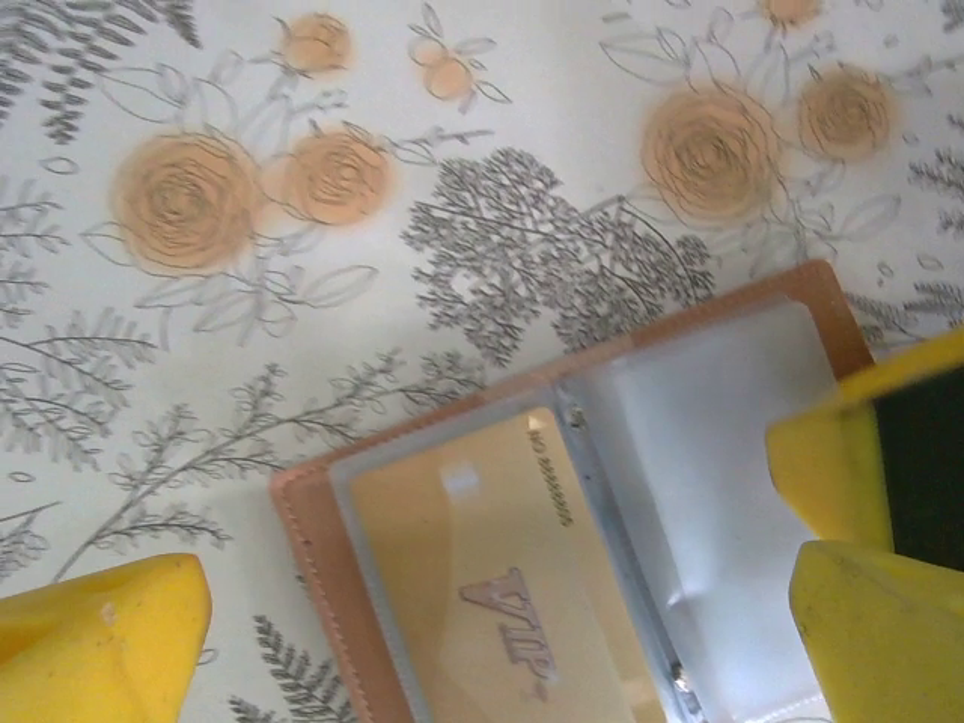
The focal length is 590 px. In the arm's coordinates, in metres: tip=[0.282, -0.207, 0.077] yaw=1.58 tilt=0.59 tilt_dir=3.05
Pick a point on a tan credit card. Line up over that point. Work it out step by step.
Tan credit card: pixel (487, 546)
Spot straight below the gripper: (483, 528)
Gap right in the picture ~ 0.001 m
Gap up in the picture ~ -0.004 m
Picture right, in the arm's axes = (cos(yaw), sin(yaw)) = (cos(1.58), sin(1.58)) = (-0.009, 1.000)
Picture up, in the arm's axes = (-sin(yaw), cos(yaw)) = (-1.000, -0.009)
Move = gap right * picture right + gap up * picture up = 0.001 * (-0.009, 1.000) + (-0.004) * (-1.000, -0.009) = (0.004, 0.001) m
New position = tip + move = (0.282, -0.207) + (0.004, 0.001) = (0.286, -0.206) m
Length of the move = sqrt(0.004**2 + 0.001**2) = 0.004 m
Already lined up (within 0.02 m)? 0.004 < 0.02, so yes
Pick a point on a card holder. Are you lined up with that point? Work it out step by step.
Card holder: pixel (567, 546)
Spot straight below the gripper: (483, 528)
Gap right in the picture ~ 0.021 m
Gap up in the picture ~ -0.004 m
Picture right, in the arm's axes = (cos(yaw), sin(yaw)) = (cos(1.58), sin(1.58)) = (-0.009, 1.000)
Picture up, in the arm's axes = (-sin(yaw), cos(yaw)) = (-1.000, -0.009)
Move = gap right * picture right + gap up * picture up = 0.021 * (-0.009, 1.000) + (-0.004) * (-1.000, -0.009) = (0.004, 0.021) m
New position = tip + move = (0.282, -0.207) + (0.004, 0.021) = (0.286, -0.186) m
Length of the move = sqrt(0.004**2 + 0.021**2) = 0.021 m
Lined up (within 0.02 m)? 0.021 >= 0.02, so no
